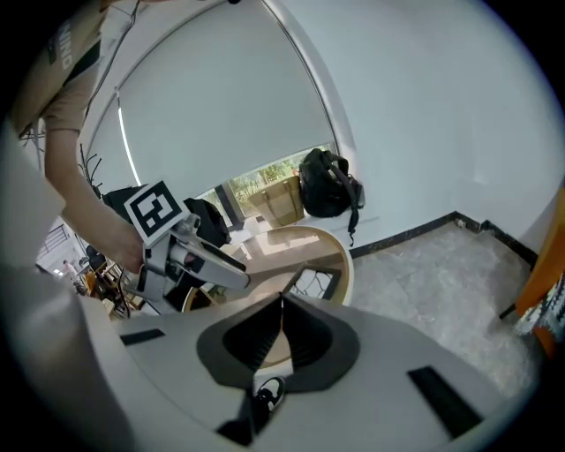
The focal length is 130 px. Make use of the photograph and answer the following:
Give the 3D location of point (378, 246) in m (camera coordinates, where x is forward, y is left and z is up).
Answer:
(0.812, -0.651, -0.144)

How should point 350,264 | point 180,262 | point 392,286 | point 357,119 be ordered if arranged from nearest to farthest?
point 180,262
point 350,264
point 357,119
point 392,286

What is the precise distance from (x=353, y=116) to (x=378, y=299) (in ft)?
3.06

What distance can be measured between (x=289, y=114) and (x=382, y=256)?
3.617 ft

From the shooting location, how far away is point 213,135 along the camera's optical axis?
73.0 cm

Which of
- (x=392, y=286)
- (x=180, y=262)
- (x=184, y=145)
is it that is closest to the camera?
(x=180, y=262)

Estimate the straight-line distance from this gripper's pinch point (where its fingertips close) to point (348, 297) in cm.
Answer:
21.6

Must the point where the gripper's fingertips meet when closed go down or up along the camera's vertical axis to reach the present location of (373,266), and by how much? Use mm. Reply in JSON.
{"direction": "down", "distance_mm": 205}

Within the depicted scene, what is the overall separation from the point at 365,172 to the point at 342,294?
63.2 centimetres

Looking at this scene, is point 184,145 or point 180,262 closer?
point 180,262

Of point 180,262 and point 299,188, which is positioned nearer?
point 180,262

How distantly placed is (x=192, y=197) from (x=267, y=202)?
65.4 cm

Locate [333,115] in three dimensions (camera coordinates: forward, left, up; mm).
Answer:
(632, -289, 659)

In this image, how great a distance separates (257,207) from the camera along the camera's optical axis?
2.634 feet

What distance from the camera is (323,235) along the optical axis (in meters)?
0.49

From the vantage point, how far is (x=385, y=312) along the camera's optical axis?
483 mm

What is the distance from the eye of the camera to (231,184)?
1.01 m

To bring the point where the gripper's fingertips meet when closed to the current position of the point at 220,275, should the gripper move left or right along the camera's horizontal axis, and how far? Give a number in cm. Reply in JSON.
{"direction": "left", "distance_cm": 7.8}

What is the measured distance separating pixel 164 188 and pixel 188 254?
0.09 m

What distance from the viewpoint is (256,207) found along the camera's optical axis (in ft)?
2.65

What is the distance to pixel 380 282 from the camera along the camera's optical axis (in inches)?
25.05

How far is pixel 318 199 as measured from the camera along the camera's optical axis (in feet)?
2.07

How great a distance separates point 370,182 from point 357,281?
57.1cm

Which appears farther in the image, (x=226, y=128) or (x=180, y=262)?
(x=226, y=128)

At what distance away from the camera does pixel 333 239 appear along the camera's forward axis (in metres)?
0.44

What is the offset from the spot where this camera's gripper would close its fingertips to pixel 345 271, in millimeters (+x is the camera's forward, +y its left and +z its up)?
(197, -157, -59)

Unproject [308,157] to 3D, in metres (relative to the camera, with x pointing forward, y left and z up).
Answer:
(0.649, -0.125, 0.359)
